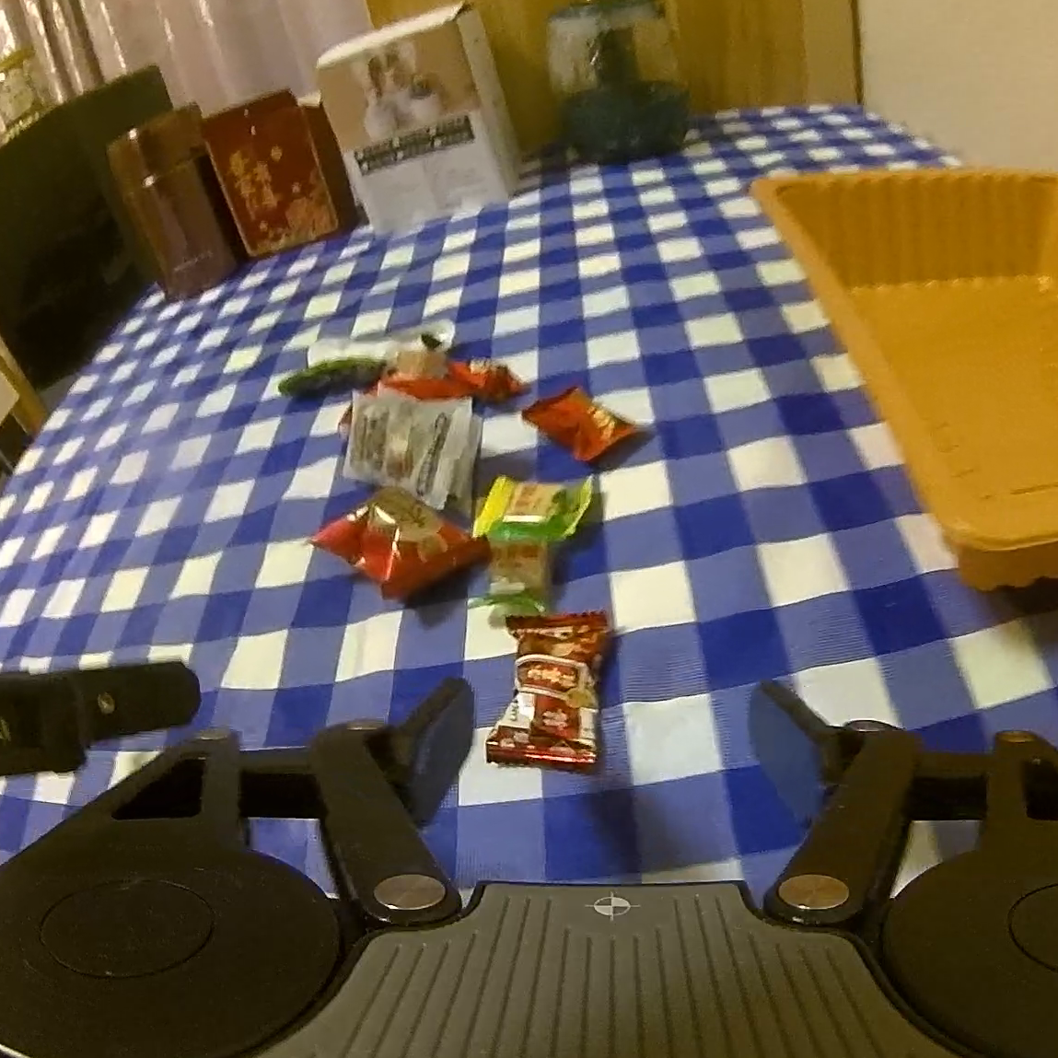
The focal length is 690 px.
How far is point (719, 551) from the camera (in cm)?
25.1
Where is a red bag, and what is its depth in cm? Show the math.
Location: (400, 540)
Opposite edges: (374, 584), (428, 509)
Span in pixels = sqrt((428 - 374)**2 + (584 - 509)**2) = 92 px
Actual span ~ 3.6 cm
Depth = focal length * actual span / span in pixels = 690 * 3.6 / 92 = 27.0 cm
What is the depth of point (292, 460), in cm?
35.1
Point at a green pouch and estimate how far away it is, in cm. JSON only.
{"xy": [332, 371], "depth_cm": 38.2}
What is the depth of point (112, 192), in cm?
64.0
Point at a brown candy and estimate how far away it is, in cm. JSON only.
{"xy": [552, 692], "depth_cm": 20.9}
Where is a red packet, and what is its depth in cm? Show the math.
Location: (579, 421)
Opposite edges: (563, 448), (593, 400)
Span in pixels = sqrt((593 - 563)**2 + (448 - 400)**2) = 57 px
Actual span ~ 2.5 cm
Depth = focal length * actual span / span in pixels = 690 * 2.5 / 57 = 30.3 cm
